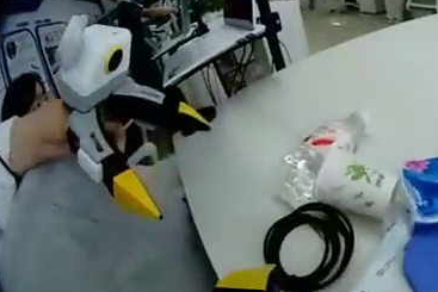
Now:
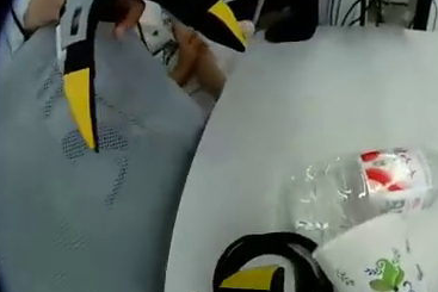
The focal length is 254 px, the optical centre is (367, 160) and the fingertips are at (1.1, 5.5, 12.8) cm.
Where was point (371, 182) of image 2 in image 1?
[318, 147]
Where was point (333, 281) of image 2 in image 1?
[334, 201]
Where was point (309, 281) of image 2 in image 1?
[328, 228]
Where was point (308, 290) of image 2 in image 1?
[330, 233]
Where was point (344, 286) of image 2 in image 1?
[340, 193]
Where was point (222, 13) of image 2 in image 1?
[187, 110]
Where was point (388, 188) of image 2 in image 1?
[328, 144]
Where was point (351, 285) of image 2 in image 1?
[343, 189]
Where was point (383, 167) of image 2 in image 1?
[319, 136]
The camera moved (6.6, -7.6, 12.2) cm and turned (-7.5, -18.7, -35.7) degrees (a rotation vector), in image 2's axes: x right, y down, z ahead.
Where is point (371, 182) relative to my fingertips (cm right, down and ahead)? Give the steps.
In image 1: (318, 147)
Lens distortion: small
Corrected for the turn = (318, 147) rotated by (7.5, 18.7, 35.7) degrees = (424, 114)
Parallax in y = 114 - 182 = -68 px
Pixels from centre = 114 - 160 = -46 px
Depth = (focal length * move down - pixels from centre * move ahead) / parallax = (254 * (-7.6) - (-46) * 12.2) / (-68) = (-1930.4 - (-561.2)) / (-68) = -1369.2 / (-68) = 20.1 cm
Right of the camera = (x - centre x) * depth / focal length = (371 - 367) * 20.1 / 254 = 0.3 cm
Down from the camera = (y - centre y) * depth / focal length = (182 - 160) * 20.1 / 254 = 1.7 cm
From the fingertips = (right, down, depth) - fingertips = (0.3, 1.7, 20.1) - (1.1, 5.5, 12.8) = (-0.8, -3.8, 7.3) cm
Would the fingertips close on that exact spot? no
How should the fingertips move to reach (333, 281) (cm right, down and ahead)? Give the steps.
In image 1: (334, 201)
Lens distortion: too large to triangulate
Depth by eye ~ 15.8 cm
Right of the camera ~ -2.3 cm
Down from the camera ~ 8.3 cm
From the fingertips = (right, down, depth) - fingertips = (-2.3, 8.3, 15.8) - (1.1, 5.5, 12.8) = (-3.4, 2.8, 3.0) cm
Would the fingertips close on that exact spot? no
